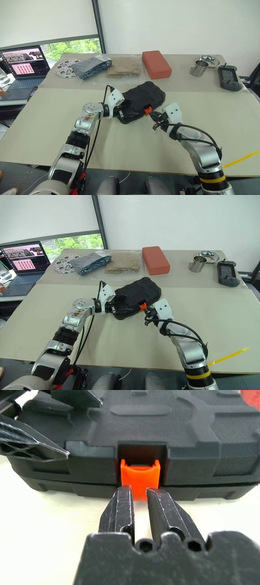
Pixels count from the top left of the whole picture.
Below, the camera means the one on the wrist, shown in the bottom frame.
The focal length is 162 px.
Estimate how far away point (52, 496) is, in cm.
16.1
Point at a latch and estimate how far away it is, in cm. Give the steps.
Pixel: (140, 471)
Edge pixels: (121, 480), (158, 480)
Apparent span = 158 - 121 = 37 px
Physical span ~ 2.8 cm
Distance from the camera = focal length * physical span / apparent span = 162 * 2.8 / 37 = 12.3 cm
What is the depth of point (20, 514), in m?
0.15
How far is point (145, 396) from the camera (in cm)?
17.0
